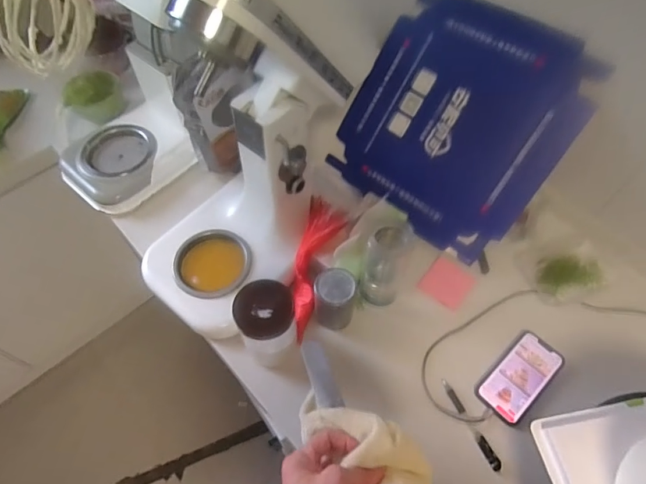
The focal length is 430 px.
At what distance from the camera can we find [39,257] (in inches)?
47.23

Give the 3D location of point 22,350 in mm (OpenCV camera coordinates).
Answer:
(-907, 328, 1303)

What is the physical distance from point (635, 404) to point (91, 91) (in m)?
1.124

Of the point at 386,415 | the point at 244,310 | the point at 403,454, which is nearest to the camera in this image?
the point at 403,454

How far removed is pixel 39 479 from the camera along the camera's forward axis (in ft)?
4.485

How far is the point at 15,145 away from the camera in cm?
95.1

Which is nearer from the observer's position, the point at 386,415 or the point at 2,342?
the point at 386,415

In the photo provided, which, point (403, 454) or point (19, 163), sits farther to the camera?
point (19, 163)

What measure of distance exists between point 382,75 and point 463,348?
517mm

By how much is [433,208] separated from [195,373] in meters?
1.150

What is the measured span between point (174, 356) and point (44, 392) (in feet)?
1.362

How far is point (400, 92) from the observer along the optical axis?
79.8 centimetres

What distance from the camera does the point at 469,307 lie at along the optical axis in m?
0.740

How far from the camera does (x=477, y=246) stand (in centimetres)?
76.9

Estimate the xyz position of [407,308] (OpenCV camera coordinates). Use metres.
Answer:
(0.145, 0.114, 0.740)

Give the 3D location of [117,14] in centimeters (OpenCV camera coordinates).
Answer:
(-50.3, -55.7, 105.6)

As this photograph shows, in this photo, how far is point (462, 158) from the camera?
74.7cm

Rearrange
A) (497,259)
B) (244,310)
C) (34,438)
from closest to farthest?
(244,310)
(497,259)
(34,438)

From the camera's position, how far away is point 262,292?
595 mm

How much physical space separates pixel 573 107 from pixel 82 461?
1669 mm

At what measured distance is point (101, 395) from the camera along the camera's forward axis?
1.480 m

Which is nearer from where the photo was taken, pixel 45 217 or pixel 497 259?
pixel 497 259

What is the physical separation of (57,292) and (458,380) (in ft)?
3.933
